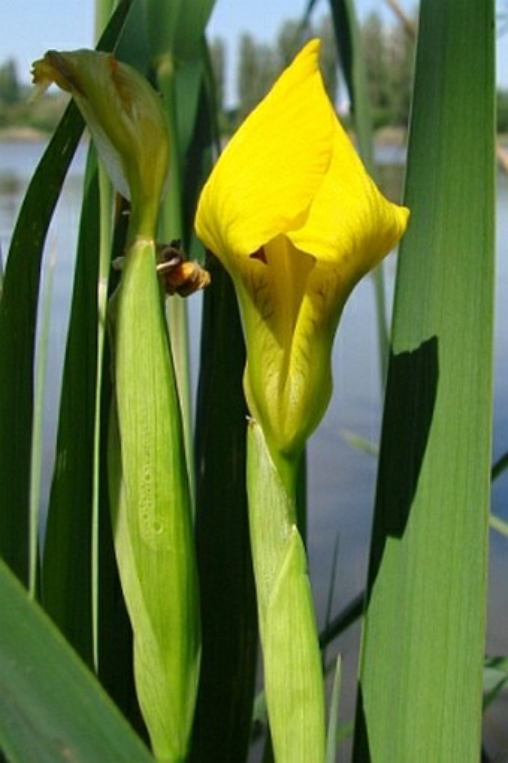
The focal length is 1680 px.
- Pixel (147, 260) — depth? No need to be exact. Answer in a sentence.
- Judging by eye, pixel (147, 260) is 29 cm from the camera.
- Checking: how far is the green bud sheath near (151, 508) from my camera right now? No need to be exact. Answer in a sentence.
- From the lens, the green bud sheath near (151, 508) is about 29 cm away.
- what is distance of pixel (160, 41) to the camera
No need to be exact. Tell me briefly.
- Pixel (160, 41) has a depth from the camera of 33 cm.
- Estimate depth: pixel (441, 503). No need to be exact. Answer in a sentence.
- From the viewpoint of this photo, pixel (441, 503) is 30 cm away.
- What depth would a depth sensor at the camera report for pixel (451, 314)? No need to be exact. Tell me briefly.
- Pixel (451, 314) is at a depth of 30 cm.
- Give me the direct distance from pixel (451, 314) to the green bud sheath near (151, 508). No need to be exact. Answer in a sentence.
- The direct distance between pixel (451, 314) and the green bud sheath near (151, 508) works out to 6 cm.
